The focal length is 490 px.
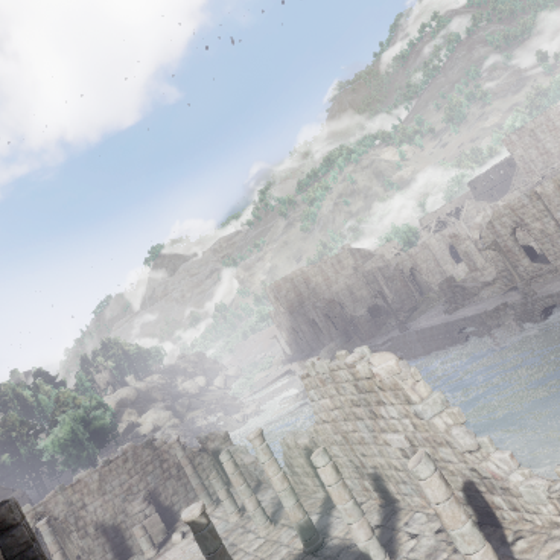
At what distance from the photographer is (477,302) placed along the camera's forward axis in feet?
152

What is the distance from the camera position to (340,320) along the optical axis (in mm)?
66382

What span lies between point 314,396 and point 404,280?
50.5 meters

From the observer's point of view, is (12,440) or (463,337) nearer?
(463,337)

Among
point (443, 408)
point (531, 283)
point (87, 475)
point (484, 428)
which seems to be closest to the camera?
point (443, 408)

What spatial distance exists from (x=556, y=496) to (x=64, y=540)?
2212 cm

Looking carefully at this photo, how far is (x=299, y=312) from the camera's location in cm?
7798

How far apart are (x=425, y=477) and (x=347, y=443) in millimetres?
7120

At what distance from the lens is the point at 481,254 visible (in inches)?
2098

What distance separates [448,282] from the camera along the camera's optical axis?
5098cm

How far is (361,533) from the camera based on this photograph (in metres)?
12.5

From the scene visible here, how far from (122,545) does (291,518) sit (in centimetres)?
1342

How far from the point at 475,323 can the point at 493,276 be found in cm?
648

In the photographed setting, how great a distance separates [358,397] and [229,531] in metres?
10.0

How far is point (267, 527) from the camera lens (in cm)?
1832

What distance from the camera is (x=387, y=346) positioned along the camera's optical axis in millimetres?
55450

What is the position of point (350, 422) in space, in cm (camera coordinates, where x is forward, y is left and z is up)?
(1583, -210, -450)

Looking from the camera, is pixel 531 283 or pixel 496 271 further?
pixel 496 271

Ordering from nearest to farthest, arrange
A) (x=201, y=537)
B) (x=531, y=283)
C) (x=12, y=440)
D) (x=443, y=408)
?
(x=201, y=537) < (x=443, y=408) < (x=531, y=283) < (x=12, y=440)

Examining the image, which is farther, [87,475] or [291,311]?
[291,311]

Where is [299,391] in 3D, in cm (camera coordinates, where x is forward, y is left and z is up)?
(6378, -199, -1450)

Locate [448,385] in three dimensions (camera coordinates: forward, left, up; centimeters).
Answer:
(3570, -1129, -736)

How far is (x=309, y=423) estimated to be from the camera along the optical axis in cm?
4539
